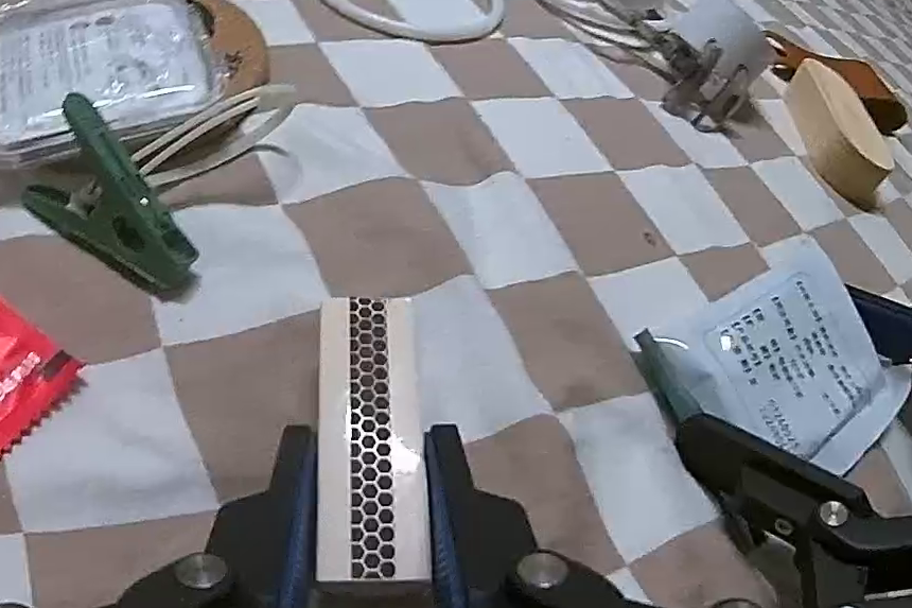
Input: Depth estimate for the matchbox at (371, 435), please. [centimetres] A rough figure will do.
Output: Roughly 11 cm.
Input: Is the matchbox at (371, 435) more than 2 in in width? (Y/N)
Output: N.
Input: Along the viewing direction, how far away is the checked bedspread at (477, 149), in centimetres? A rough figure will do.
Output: Roughly 20 cm.
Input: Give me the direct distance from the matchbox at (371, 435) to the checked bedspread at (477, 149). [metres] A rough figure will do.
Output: Roughly 0.12 m.
